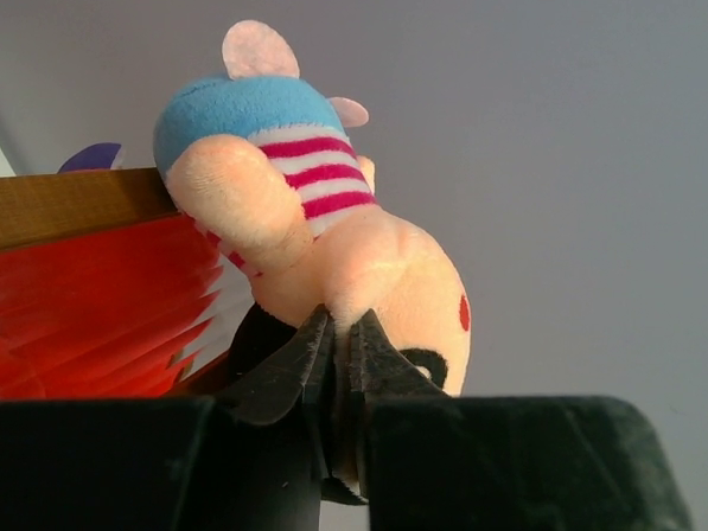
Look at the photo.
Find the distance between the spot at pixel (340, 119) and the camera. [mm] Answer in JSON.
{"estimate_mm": 207}

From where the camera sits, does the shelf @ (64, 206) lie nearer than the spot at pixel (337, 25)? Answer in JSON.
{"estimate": true}

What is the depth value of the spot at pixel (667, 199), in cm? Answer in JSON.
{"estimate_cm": 29.3}

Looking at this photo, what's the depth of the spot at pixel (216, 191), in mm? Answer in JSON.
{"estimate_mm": 140}

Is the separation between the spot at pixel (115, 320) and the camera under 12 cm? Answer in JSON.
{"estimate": false}

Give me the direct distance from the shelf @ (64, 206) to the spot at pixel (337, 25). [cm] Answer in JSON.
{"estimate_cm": 21.9}

